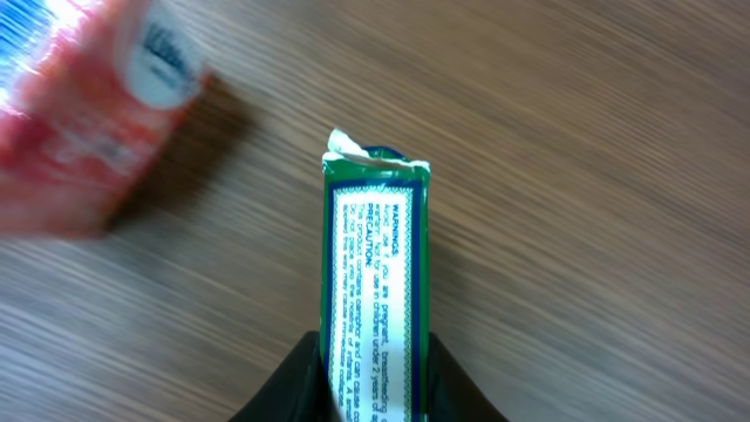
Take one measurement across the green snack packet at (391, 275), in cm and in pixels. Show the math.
Real size ≈ 2.2 cm
Edges: (323, 275), (428, 276)
Apparent size = √((428 − 323)² + (276 − 275)²) = 105 px
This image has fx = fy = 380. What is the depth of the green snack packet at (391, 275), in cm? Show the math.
Depth = focal length × real size ÷ apparent size = 380 × 2.2 ÷ 105 = 8.0 cm
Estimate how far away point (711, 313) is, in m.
0.147
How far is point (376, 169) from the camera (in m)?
0.079
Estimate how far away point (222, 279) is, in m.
0.130
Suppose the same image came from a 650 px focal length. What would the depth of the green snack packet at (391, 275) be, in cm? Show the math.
Depth = focal length × real size ÷ apparent size = 650 × 2.2 ÷ 105 = 13.6 cm
